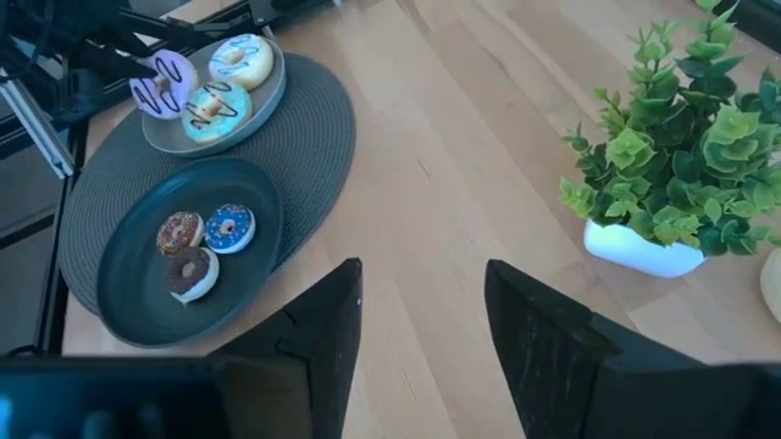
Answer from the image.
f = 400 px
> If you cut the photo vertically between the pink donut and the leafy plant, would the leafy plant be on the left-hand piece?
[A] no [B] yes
[A] no
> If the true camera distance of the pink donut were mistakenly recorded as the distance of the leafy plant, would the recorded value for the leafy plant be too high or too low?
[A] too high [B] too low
[A] too high
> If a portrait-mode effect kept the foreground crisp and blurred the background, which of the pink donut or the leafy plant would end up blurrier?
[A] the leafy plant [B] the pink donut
[B] the pink donut
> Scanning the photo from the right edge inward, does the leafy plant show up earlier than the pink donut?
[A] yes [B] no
[A] yes
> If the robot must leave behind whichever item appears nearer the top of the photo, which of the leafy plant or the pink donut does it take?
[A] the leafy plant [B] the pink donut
[A] the leafy plant
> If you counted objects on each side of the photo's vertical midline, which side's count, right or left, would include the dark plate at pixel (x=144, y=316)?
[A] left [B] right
[A] left
